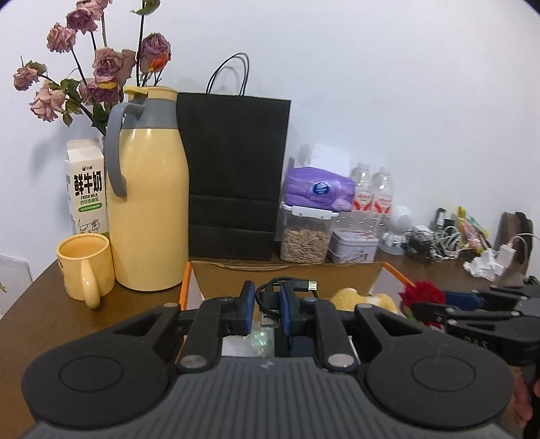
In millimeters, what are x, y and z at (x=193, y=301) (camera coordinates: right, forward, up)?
(-95, 301, -95)

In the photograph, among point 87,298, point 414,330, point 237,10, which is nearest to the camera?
point 414,330

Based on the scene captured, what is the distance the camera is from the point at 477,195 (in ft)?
2.332

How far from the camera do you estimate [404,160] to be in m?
0.629

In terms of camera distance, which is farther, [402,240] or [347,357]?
[402,240]

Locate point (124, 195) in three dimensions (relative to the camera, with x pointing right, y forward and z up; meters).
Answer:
(-0.197, 0.304, 0.041)

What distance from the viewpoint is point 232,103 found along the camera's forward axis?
16.99 inches

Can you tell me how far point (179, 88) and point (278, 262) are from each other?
1.494 ft

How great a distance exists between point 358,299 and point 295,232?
8.49 inches

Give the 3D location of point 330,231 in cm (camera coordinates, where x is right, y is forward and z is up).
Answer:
(12.8, 50.8, -1.1)

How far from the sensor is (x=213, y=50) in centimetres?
47.1

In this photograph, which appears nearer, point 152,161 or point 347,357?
point 347,357

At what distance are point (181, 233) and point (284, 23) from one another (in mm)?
537

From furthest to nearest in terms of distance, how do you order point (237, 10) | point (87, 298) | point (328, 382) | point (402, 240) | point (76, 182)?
1. point (402, 240)
2. point (237, 10)
3. point (76, 182)
4. point (87, 298)
5. point (328, 382)

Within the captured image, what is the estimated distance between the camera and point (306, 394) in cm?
4.8

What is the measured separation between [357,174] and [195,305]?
19.65 inches

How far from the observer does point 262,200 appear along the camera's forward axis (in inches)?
19.43

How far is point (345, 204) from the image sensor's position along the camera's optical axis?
0.480m

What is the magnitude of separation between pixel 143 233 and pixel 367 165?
523mm

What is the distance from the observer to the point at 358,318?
88mm

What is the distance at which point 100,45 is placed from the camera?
16.10 inches

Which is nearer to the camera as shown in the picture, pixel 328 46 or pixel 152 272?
pixel 152 272

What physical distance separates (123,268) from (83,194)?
17.0 cm
